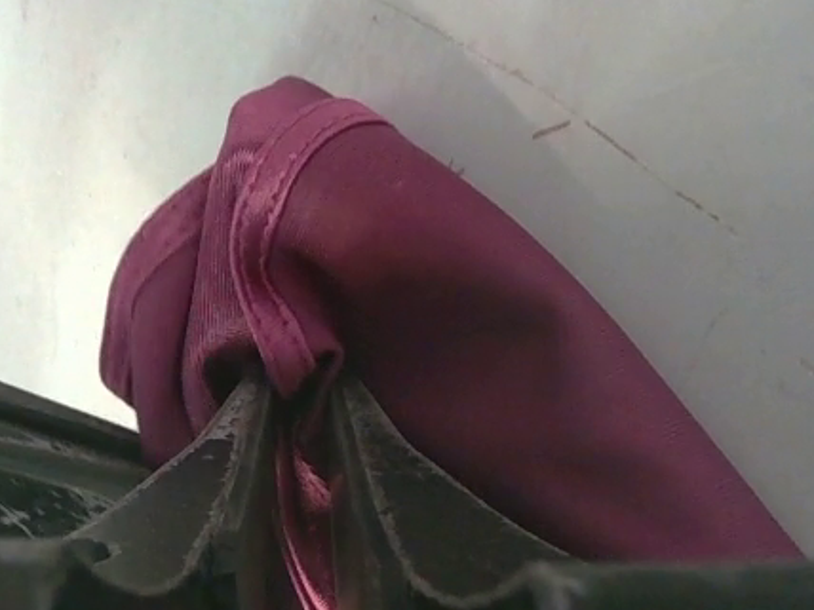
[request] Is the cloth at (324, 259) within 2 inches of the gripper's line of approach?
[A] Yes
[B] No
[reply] A
